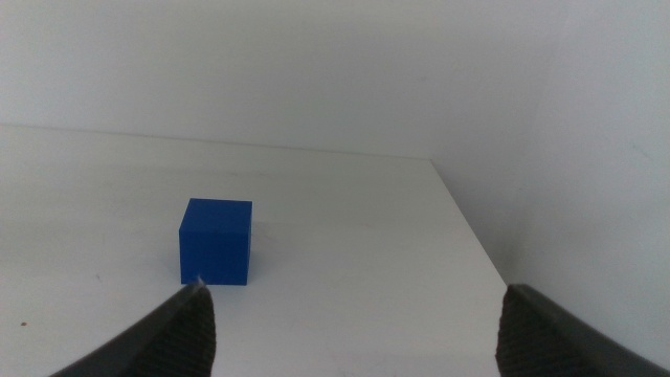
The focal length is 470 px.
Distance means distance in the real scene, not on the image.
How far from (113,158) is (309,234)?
0.272m

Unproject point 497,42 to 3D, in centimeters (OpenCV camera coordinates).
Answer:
(21.4, -18.7, 60.0)

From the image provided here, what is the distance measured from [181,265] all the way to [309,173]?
0.845 feet

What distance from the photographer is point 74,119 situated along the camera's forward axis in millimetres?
629

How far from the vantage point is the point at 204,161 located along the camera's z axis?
59.1 cm

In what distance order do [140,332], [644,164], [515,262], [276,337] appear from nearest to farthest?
[140,332] < [276,337] < [644,164] < [515,262]

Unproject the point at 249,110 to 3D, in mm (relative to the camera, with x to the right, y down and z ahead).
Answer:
(-104, -107, 629)

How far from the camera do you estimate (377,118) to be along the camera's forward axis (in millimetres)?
639

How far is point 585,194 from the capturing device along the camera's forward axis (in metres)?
0.532

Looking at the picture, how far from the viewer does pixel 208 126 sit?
63.6 centimetres

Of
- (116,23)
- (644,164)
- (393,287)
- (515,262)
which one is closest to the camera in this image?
(393,287)

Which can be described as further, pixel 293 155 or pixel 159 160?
pixel 293 155

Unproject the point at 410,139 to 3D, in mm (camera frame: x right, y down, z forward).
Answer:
(115, -71, 654)

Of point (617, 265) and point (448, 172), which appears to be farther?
point (448, 172)

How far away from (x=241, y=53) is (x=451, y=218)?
12.84 inches

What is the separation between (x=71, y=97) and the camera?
24.24 inches

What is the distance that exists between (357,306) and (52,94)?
19.50 inches

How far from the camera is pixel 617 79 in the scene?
49.5 centimetres

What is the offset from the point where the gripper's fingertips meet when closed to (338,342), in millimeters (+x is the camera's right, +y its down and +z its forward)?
(0, 77, 221)

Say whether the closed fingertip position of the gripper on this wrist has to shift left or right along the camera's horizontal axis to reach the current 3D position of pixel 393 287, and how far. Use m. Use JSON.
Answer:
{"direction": "right", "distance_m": 0.048}

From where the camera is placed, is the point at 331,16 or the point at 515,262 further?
the point at 515,262

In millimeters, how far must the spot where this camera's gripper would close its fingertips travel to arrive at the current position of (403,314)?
270

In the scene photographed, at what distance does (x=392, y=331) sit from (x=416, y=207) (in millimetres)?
218

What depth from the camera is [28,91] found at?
61.1 cm

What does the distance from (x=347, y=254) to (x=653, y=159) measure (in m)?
0.298

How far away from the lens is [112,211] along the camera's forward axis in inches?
18.19

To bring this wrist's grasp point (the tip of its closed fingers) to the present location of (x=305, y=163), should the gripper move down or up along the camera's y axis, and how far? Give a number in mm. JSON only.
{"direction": "up", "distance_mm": 68}
